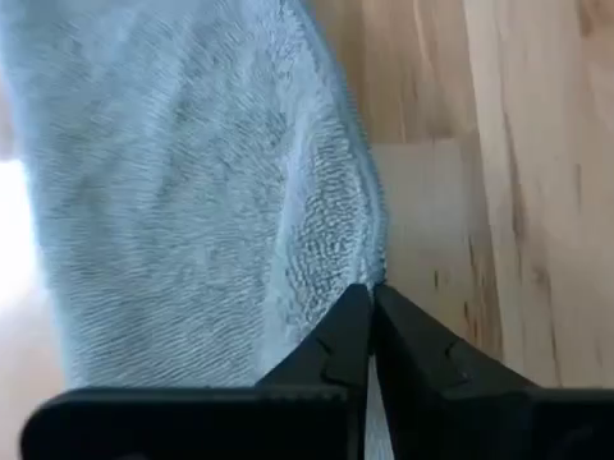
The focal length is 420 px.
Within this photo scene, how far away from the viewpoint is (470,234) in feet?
0.502

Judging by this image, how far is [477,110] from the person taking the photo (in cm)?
16.3

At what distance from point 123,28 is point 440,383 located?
0.211 m

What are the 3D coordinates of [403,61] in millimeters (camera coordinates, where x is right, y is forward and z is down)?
(42, 176, -72)

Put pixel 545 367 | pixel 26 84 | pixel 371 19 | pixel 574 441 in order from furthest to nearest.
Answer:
pixel 26 84 → pixel 371 19 → pixel 545 367 → pixel 574 441

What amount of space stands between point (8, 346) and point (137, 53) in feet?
0.476

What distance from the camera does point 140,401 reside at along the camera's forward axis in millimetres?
35

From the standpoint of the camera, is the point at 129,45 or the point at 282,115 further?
the point at 129,45

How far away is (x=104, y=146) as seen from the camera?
191 millimetres

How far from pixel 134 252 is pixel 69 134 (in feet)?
0.224

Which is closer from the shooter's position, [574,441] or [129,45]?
[574,441]

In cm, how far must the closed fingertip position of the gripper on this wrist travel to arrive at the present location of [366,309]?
2.3

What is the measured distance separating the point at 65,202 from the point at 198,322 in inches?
3.31

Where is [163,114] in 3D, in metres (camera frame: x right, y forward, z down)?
(-0.062, 0.184, -0.050)

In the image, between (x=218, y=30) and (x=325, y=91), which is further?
(x=218, y=30)

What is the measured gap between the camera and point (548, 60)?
16.0 cm

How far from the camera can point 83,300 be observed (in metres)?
0.177

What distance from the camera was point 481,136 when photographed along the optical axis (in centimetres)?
16.0

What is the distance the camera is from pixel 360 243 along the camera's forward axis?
0.138 metres

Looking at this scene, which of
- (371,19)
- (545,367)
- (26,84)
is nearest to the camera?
(545,367)

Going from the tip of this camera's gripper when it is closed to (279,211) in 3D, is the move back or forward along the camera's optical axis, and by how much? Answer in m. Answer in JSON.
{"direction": "forward", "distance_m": 0.050}

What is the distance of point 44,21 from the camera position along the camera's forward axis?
21.3 cm

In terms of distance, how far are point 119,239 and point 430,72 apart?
0.486 ft

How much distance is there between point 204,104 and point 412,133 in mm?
89

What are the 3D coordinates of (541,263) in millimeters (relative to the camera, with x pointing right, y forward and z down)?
(86, 144, 12)

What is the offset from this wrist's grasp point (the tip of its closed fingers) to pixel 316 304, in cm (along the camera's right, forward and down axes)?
(-1.5, 3.2, 0.5)

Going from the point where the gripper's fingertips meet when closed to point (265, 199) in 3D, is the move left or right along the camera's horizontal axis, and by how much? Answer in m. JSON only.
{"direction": "left", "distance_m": 0.034}
